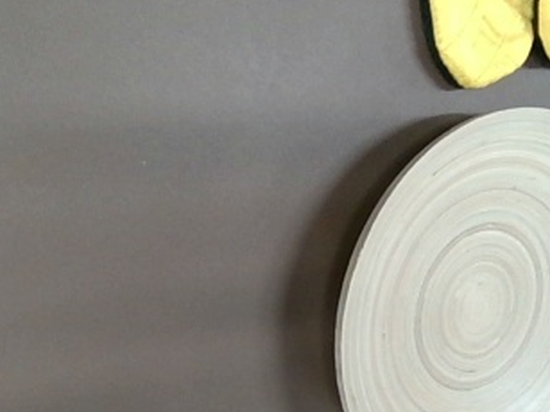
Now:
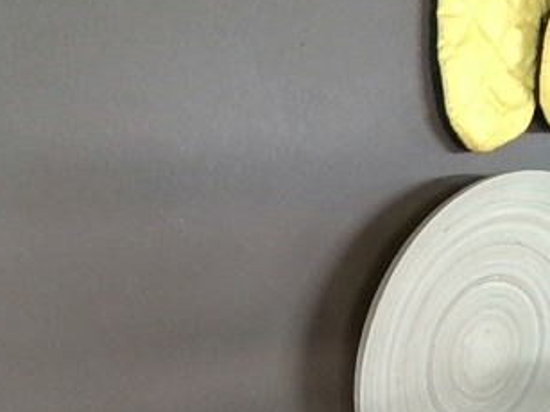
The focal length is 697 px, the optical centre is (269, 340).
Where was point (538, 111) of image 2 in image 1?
[537, 44]
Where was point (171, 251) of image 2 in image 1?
[132, 197]
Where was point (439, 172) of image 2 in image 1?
[428, 111]
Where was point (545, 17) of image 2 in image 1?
out of view
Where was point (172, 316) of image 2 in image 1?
[136, 268]
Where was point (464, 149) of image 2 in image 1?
[455, 85]
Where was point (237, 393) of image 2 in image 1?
[210, 350]
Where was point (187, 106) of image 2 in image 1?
[146, 35]
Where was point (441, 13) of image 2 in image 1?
out of view
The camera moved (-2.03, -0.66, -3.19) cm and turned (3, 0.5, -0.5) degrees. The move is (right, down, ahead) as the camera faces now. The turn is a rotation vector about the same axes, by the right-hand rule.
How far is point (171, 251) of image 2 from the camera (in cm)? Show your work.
Same point in image 1: (132, 197)
Lens distortion: small
With the camera's turn undone = (132, 197) rotated by (-3, -0.5, 0.5) degrees = (128, 233)
Disparity in x = 128 - 171 = -43 px
Pixels from centre = 128 - 269 = -141 px
Depth = (focal length × move right - pixels from centre × move ahead) / disparity = (697 × (-2.03) - (-141) × (-3.19)) / (-43) = (-1414.91 - 449.79) / (-43) = -1864.7 / (-43) = 43.4 cm
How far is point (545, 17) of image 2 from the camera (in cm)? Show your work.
Same point in image 1: out of view, so can't triangulate
Estimated depth ≈ 52.0 cm
